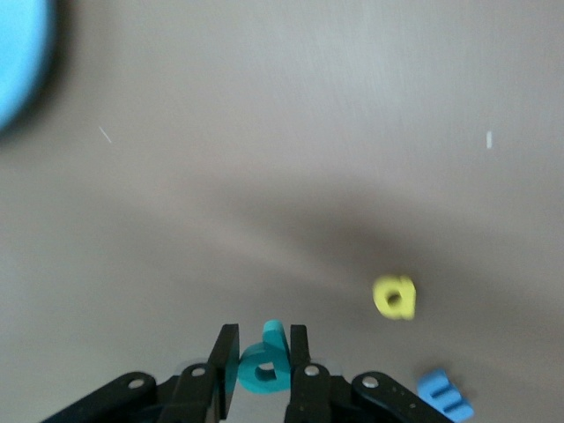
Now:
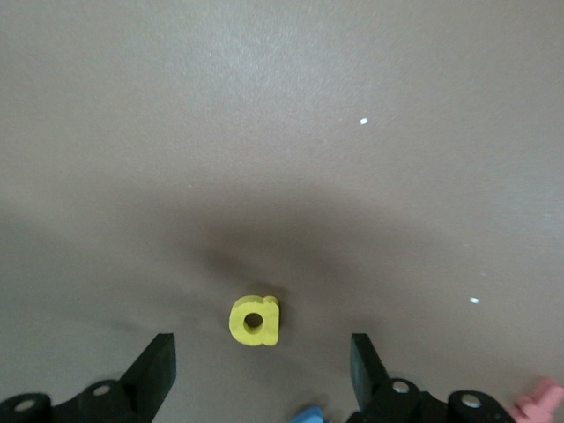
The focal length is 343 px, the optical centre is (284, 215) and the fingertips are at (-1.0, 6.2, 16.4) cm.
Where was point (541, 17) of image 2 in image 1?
out of view
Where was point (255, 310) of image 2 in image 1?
[397, 289]
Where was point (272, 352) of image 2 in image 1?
[408, 325]
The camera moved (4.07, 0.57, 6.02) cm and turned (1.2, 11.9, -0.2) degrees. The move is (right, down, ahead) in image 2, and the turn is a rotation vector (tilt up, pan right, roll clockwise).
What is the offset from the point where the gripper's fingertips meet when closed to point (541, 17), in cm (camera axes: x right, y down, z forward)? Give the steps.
Same point in image 1: out of view, so can't triangulate
Depth by eye ≈ 15.5 cm
Right of the camera = (x - centre x) × depth / focal length = (541 - 284) × 15.5 / 343 = 11.6 cm
Down from the camera = (y - centre y) × depth / focal length = (17 - 215) × 15.5 / 343 = -8.9 cm
From the fingertips = (right, down, depth) - fingertips = (11.6, -8.9, 15.5) - (-1.0, 6.2, 16.4) = (12.6, -15.1, -0.9) cm
Between the fingers? no
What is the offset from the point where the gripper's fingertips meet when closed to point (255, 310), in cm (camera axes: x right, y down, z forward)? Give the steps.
Same point in image 1: (397, 289)
Lens distortion: small
Corrected for the turn = (397, 289) rotated by (-1.2, -11.9, 0.2) degrees = (322, 293)
Disparity in x = 322 - 255 = 67 px
Pixels from centre = 322 - 284 = 38 px
Depth = (focal length × move right - pixels from centre × move ahead) / disparity = (343 × 4.07 - 38 × 6.02) / 67 = (1396.01 - 228.76) / 67 = 1167.25 / 67 = 17.4 cm
Right of the camera = (x - centre x) × depth / focal length = (255 - 284) × 17.4 / 343 = -1.5 cm
Down from the camera = (y - centre y) × depth / focal length = (310 - 215) × 17.4 / 343 = 4.8 cm
From the fingertips = (right, down, depth) - fingertips = (-1.5, 4.8, 17.4) - (-1.0, 6.2, 16.4) = (-0.5, -1.4, 1.0) cm
Between the fingers? maybe
